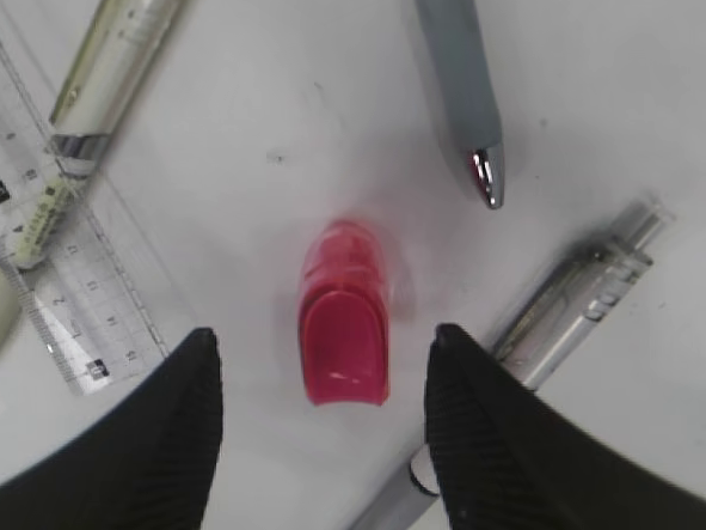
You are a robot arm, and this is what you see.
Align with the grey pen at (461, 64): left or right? right
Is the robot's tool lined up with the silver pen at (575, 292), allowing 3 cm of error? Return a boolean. False
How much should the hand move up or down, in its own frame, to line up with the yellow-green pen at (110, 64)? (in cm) 5.0 up
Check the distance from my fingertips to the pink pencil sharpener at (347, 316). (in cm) 0.8
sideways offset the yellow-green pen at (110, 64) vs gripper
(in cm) 4.7 to the left
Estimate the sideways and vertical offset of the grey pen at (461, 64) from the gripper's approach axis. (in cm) 3.2 to the right, 5.1 up
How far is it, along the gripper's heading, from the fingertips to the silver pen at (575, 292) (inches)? 0.9
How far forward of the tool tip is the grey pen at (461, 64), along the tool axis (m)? 0.030
